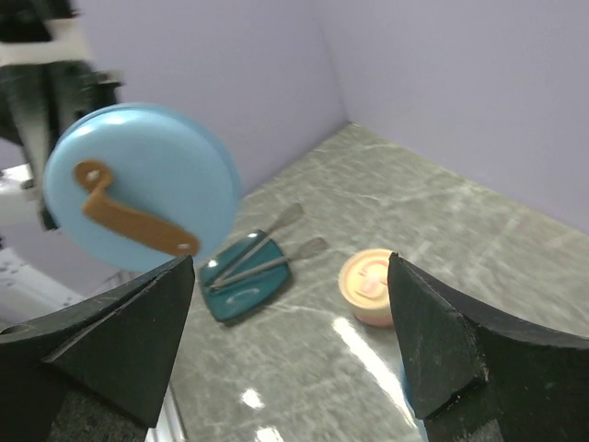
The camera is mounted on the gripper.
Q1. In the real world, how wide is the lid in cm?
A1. Close to 10.6 centimetres.

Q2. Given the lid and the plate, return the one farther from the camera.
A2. The plate, by depth.

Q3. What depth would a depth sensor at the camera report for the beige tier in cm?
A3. About 57.6 centimetres from the camera.

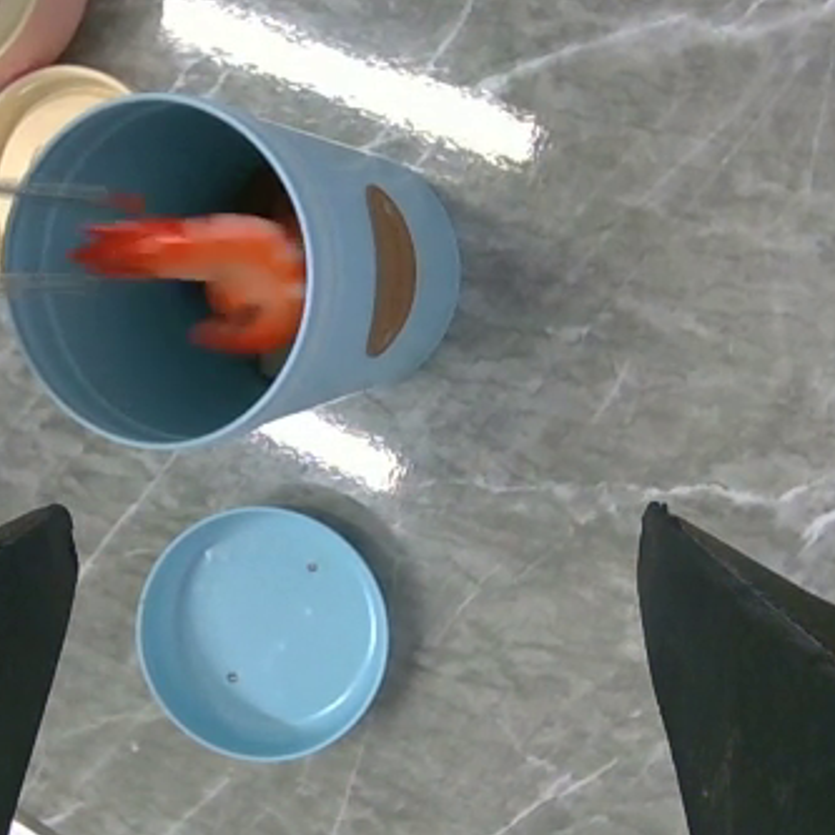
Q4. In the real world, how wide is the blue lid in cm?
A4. Close to 11.1 centimetres.

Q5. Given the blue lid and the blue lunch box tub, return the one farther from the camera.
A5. The blue lid, by depth.

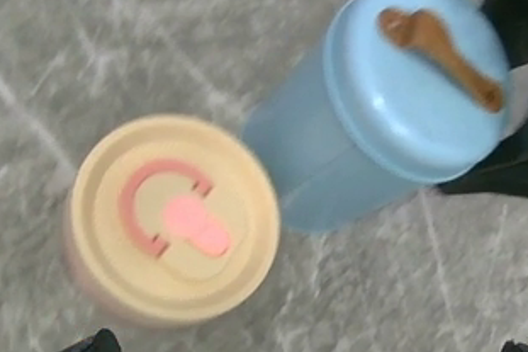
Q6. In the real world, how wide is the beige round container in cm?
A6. Close to 11.6 centimetres.

